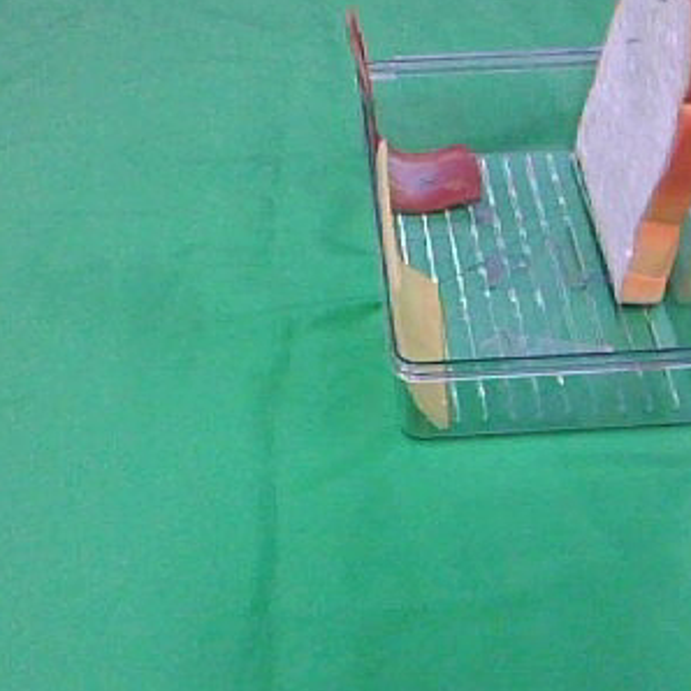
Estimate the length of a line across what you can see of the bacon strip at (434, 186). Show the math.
Physical span ≈ 3.0 cm
Opposite edges: (434, 151), (434, 212)
Span in the image = 212 − 151 = 61 px
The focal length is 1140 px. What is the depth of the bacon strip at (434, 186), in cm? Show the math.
Depth = focal length × physical span ÷ span in the image = 1140 × 3.0 ÷ 61 = 56.1 cm
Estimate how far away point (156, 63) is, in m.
0.604
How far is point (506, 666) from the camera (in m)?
0.384
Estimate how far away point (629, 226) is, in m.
0.468
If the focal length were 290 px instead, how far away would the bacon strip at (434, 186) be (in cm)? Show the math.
Depth = focal length × physical span ÷ span in the image = 290 × 3.0 ÷ 61 = 14.3 cm
